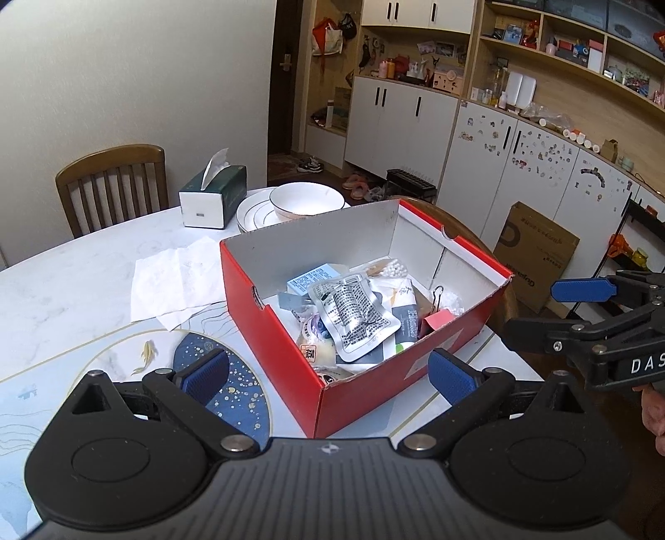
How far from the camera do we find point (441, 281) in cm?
43.0

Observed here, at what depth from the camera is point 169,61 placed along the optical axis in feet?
2.702

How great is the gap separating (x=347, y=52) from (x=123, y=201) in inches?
95.20

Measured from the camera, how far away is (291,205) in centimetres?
49.0

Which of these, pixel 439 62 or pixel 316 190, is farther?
pixel 439 62

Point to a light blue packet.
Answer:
(311, 278)

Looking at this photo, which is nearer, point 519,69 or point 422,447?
point 422,447

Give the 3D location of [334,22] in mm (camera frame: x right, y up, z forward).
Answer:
(55, 2455, 2253)

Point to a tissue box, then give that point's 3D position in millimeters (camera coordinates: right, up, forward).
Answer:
[212,200], at (-200, 133, 499)

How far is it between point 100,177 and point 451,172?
196.3 cm

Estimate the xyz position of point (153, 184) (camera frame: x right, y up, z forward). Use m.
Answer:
(-0.666, 0.352, 1.014)

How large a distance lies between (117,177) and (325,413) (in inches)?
46.16

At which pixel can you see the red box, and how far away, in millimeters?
(357,387), 227 millimeters

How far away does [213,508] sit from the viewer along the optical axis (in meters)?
0.037

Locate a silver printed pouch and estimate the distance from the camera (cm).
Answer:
(353,315), 30.5 cm

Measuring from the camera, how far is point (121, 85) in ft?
2.496

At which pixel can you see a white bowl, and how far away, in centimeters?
(307, 201), 50.3 centimeters

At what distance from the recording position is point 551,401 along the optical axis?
6.6 cm

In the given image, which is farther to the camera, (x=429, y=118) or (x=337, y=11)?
(x=337, y=11)

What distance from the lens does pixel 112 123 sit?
2.697 feet

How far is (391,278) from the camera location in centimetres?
34.3

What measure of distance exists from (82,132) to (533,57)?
92.59 inches
